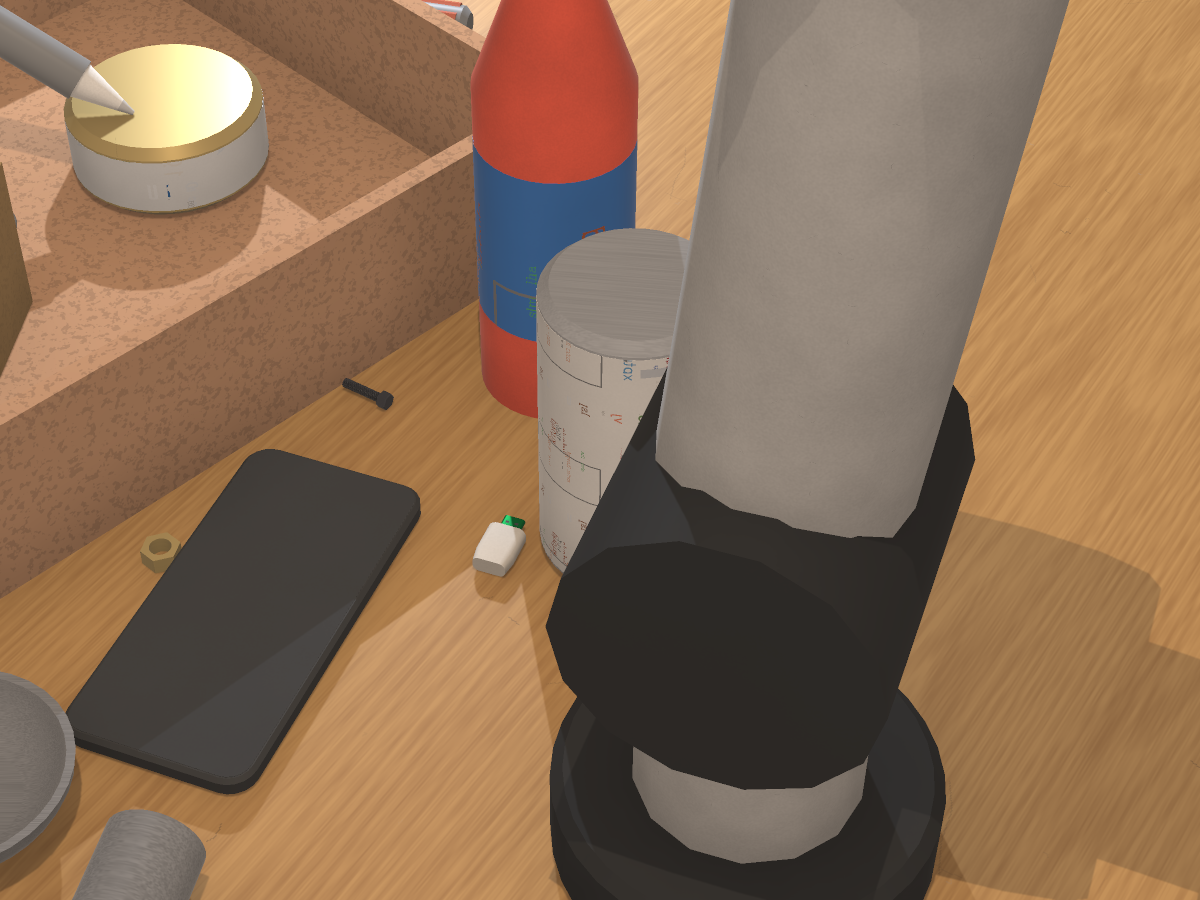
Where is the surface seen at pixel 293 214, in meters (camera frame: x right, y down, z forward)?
(-0.131, -0.101, 0.951)

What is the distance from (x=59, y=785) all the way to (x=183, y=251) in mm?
294

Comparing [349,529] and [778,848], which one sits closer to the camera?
[778,848]

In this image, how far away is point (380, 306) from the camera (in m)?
0.871

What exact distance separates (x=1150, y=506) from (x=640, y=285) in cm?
23.0

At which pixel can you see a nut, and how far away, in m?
(158, 546), 0.810 m

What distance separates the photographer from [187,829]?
69.0cm

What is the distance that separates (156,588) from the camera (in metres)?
0.788

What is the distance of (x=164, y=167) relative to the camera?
0.928 metres

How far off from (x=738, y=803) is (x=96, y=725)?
0.750 feet

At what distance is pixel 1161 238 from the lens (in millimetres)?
949

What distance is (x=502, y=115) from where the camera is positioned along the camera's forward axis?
0.772 metres

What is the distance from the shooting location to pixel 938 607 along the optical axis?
79.6cm

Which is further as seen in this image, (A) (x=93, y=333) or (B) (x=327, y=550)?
(A) (x=93, y=333)

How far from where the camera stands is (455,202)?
2.862ft

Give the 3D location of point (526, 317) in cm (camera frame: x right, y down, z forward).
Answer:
(-2.8, -5.0, 83.0)

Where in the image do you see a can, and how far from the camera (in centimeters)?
[170,130], 93.5 centimeters

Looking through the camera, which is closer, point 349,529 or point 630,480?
point 630,480

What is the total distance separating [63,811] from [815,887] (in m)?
0.249
